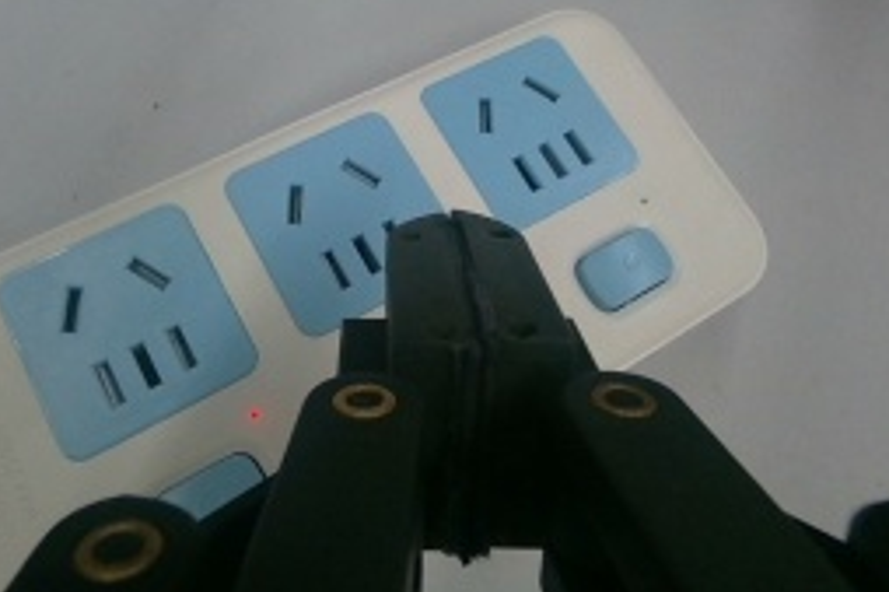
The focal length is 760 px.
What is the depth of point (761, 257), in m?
0.15
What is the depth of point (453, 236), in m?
0.10
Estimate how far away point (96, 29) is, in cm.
18.1
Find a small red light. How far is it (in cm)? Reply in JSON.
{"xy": [257, 415], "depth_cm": 12.6}
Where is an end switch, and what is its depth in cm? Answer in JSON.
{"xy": [617, 267], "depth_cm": 14.2}
